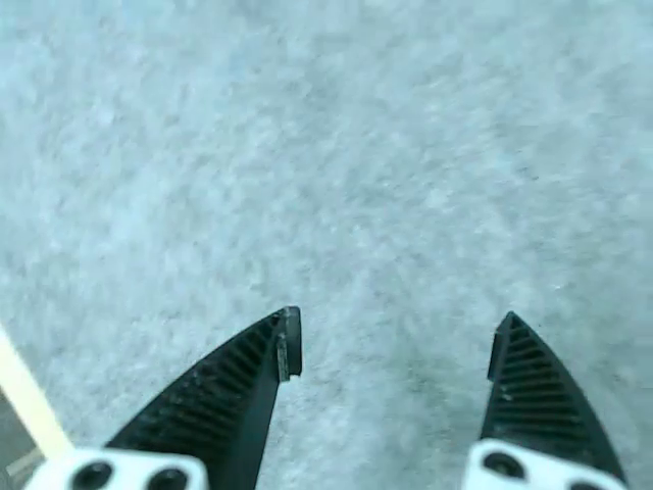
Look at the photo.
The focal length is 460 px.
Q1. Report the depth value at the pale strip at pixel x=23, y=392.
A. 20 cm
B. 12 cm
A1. A.

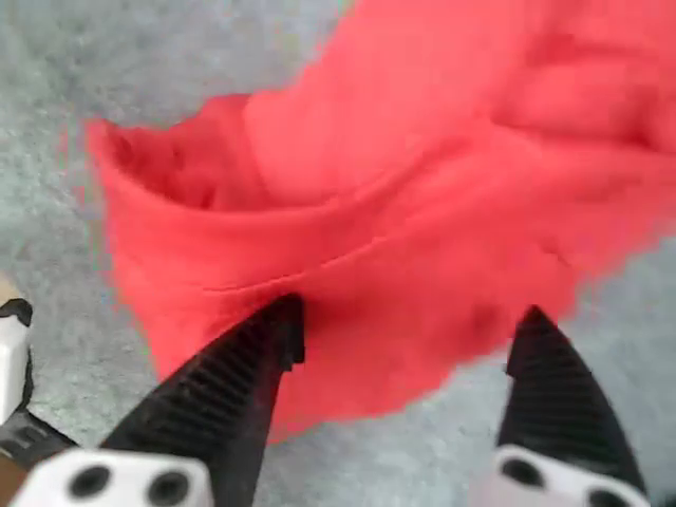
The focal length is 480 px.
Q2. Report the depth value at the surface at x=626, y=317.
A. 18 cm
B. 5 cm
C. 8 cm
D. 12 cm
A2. A.

